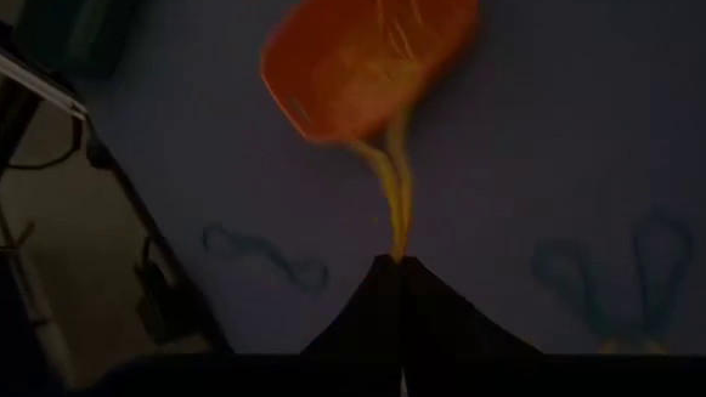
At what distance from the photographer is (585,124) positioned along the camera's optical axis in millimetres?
249

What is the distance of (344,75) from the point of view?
1.055ft

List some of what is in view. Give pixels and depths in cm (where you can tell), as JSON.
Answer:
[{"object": "yellow rubber band", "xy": [394, 191]}, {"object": "orange basket", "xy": [371, 57], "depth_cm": 30.8}]

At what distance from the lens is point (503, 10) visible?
0.281 meters

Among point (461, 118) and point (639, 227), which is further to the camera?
point (461, 118)

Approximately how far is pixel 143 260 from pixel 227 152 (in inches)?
6.00

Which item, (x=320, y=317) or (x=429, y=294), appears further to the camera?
(x=320, y=317)

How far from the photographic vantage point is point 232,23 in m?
0.408

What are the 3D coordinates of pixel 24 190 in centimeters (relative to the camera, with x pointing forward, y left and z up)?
(230.8, 190.5, 4.9)

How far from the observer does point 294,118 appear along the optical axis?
28.7 centimetres

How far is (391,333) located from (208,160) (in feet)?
1.256

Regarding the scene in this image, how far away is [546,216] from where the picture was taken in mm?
255

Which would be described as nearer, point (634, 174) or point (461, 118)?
point (634, 174)

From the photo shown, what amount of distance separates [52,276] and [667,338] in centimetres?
259.2

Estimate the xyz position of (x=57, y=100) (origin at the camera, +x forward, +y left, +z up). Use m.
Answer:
(0.509, 0.377, 0.126)

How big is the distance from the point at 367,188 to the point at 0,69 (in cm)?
49.1

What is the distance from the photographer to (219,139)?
0.404m

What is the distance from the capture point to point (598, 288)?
0.237m
